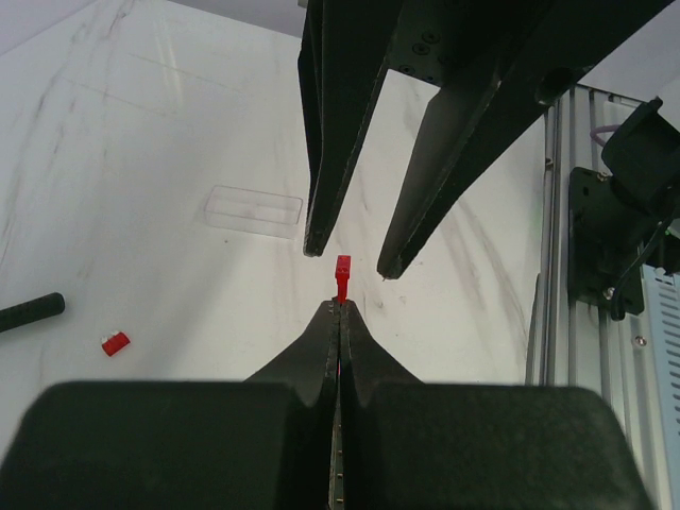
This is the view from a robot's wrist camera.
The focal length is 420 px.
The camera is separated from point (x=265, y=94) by 55.3 centimetres.
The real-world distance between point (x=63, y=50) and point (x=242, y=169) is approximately 34.1 centimetres.
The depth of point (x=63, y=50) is 56.3 centimetres.
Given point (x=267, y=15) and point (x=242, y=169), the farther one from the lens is point (x=267, y=15).
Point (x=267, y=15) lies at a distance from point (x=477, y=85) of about 66.2 centimetres.
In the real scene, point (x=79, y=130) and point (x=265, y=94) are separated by 22.7 centimetres, point to point.
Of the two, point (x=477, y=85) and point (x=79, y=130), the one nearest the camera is point (x=477, y=85).
